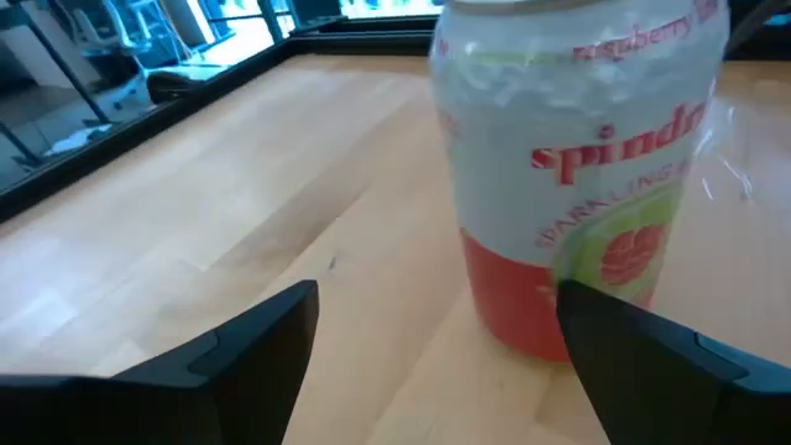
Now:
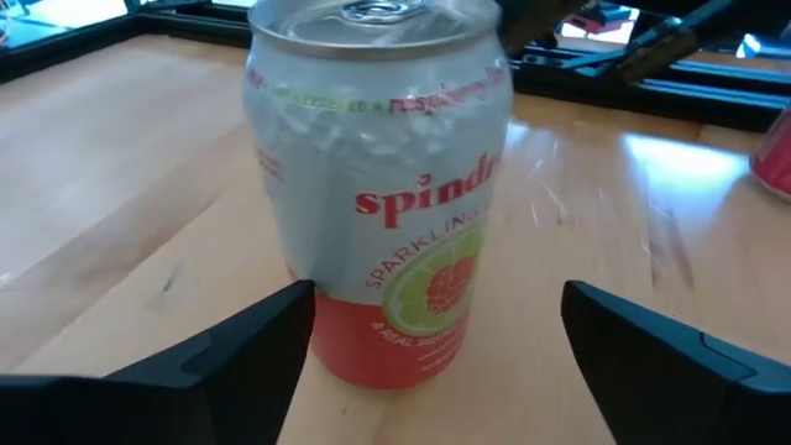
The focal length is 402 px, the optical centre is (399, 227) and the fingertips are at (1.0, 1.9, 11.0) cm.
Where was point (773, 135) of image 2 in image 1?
out of view
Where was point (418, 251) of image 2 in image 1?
[595, 212]
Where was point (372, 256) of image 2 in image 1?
[544, 214]
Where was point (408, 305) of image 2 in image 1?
[579, 272]
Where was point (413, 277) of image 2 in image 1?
[587, 241]
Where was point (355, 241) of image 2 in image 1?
[527, 200]
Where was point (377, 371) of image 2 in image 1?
[538, 341]
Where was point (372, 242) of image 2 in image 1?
[544, 200]
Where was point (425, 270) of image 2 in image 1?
[602, 234]
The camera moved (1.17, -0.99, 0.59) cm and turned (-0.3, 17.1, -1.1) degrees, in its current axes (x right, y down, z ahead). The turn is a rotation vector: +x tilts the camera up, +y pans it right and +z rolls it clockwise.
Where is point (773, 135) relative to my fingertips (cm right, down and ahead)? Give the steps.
In image 1: out of view, so can't triangulate
Estimated depth ≈ 23.1 cm
Right of the camera ≈ 21.8 cm
Down from the camera ≈ -5.4 cm
From the fingertips = (right, down, depth) - fingertips = (21.8, -5.4, 23.1) - (1.0, 1.9, 11.0) = (20.8, -7.3, 12.1) cm
If I closed now, would that point be between the fingertips? no
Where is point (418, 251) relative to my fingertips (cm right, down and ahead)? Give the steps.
In image 1: (595, 212)
Lens distortion: small
Without the rotation = (595, 212) rotated by (0.3, -17.1, 1.1) degrees = (462, 214)
Shift in x = 462 - 418 = 44 px
Pixels from centre = 462 - 399 = 63 px
Depth = (focal length · move right - pixels from centre · move ahead) / shift = (402 · 1.17 - 63 · 0.59) / 44 = (470.34 - 37.17) / 44 = 433.17 / 44 = 9.8 cm
Right of the camera = (x - centre x) · depth / focal length = (418 - 399) · 9.8 / 402 = 0.5 cm
Down from the camera = (y - centre y) · depth / focal length = (251 - 227) · 9.8 / 402 = 0.6 cm
From the fingertips = (right, down, depth) - fingertips = (0.5, 0.6, 9.8) - (1.0, 1.9, 11.0) = (-0.5, -1.3, -1.2) cm
If I closed now, would that point be between the fingertips? maybe
